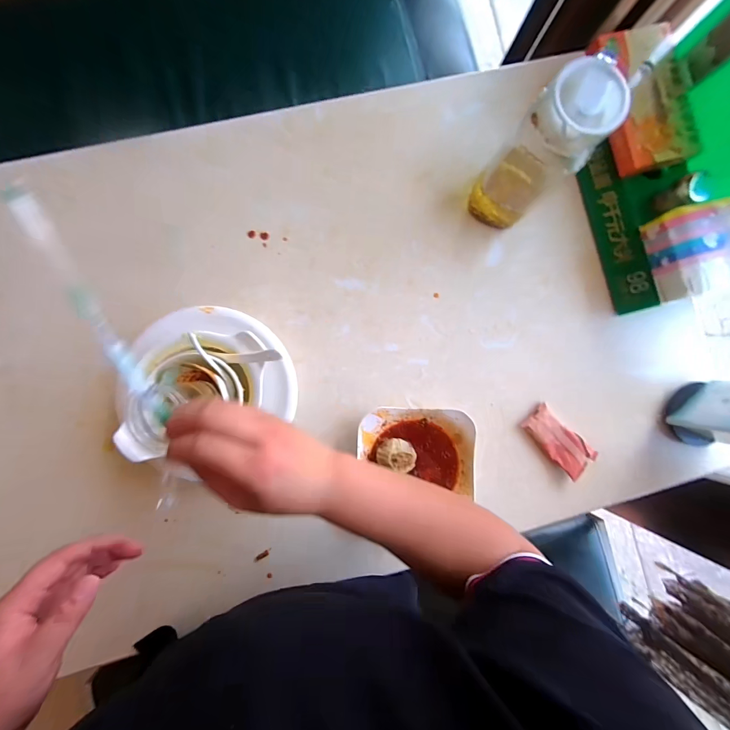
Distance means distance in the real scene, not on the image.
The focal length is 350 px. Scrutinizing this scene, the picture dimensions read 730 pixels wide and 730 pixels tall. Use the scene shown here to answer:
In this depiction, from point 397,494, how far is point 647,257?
0.51 m

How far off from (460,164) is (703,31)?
332 millimetres

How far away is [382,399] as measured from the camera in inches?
20.11

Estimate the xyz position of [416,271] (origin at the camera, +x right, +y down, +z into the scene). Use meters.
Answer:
(0.077, -0.139, 0.516)

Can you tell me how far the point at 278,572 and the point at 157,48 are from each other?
42.77 inches

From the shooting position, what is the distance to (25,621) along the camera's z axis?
247mm

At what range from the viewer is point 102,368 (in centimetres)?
57.7

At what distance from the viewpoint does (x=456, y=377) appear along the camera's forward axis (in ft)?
1.72

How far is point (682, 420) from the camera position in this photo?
503 millimetres

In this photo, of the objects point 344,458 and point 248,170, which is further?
point 248,170

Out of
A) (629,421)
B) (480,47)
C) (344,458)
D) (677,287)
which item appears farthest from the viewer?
(480,47)

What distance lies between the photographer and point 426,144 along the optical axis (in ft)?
1.66

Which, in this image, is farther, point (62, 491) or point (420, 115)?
point (62, 491)

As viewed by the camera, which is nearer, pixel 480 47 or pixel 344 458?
pixel 344 458

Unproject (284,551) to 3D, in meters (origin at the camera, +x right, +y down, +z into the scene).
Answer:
(-0.118, 0.271, 0.504)

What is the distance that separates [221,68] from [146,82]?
171mm

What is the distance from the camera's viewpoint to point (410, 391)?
516 mm

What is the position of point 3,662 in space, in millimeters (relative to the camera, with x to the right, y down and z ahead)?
(-242, 199, 231)

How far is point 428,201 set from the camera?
509 millimetres

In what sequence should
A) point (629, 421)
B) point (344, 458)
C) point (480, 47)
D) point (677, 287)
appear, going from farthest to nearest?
point (480, 47)
point (629, 421)
point (677, 287)
point (344, 458)

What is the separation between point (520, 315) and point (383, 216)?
25.5cm

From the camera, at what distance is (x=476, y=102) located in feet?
1.61

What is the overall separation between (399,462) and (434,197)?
38.5 centimetres
